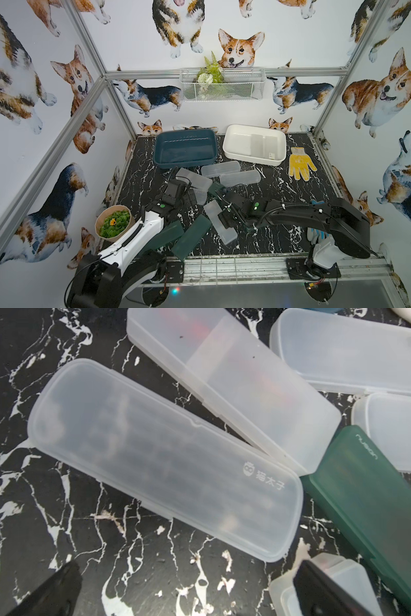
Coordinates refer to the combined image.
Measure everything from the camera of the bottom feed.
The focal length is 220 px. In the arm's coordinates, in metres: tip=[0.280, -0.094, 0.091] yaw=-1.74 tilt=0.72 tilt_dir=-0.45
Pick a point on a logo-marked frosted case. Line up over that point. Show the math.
Logo-marked frosted case: pixel (164, 457)
Where the gripper would land: (165, 539)
Gap right in the image ≈ -0.004 m
Gap up in the image ≈ 0.059 m
Image right, in the arm's axes = (cos(yaw), sin(yaw)) = (cos(-1.74), sin(-1.74)) = (-0.168, -0.986)
Image up, in the arm's axes = (-sin(yaw), cos(yaw)) = (0.986, -0.168)
Move = gap right · image right + gap up · image up = -0.004 · (-0.168, -0.986) + 0.059 · (0.986, -0.168) = (0.059, -0.006) m
Goal = tip + move = (0.280, -0.094) + (0.059, -0.006) = (0.339, -0.100) m
Length of the move = √(0.059² + (-0.006)²) = 0.059 m
Lined up to begin with (within 0.02 m)? 0.059 ≥ 0.02, so no
